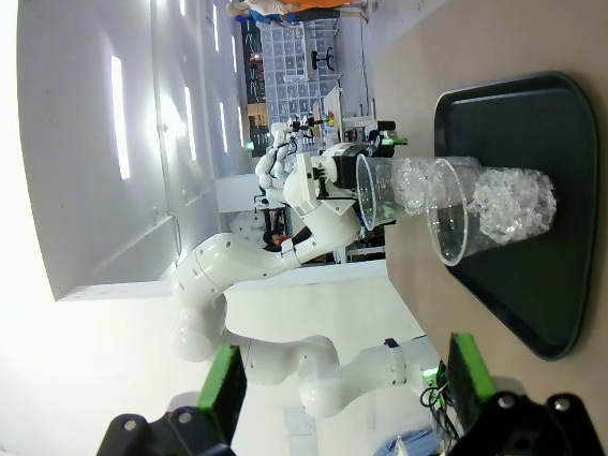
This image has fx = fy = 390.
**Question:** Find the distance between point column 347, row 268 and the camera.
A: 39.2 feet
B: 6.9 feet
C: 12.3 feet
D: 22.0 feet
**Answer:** B: 6.9 feet

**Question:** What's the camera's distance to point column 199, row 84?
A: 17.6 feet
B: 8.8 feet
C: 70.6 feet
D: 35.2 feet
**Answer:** A: 17.6 feet

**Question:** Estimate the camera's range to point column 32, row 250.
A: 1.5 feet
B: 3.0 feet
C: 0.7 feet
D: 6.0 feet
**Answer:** D: 6.0 feet

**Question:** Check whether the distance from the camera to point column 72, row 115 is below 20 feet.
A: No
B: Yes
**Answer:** B: Yes

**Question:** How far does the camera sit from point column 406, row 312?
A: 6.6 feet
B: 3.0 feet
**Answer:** A: 6.6 feet

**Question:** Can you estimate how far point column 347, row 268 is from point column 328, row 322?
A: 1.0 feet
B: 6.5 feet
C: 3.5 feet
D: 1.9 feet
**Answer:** A: 1.0 feet

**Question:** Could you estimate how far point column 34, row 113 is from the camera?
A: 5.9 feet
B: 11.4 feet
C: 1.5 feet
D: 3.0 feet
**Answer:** A: 5.9 feet

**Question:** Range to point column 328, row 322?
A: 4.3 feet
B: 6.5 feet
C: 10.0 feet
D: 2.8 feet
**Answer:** B: 6.5 feet

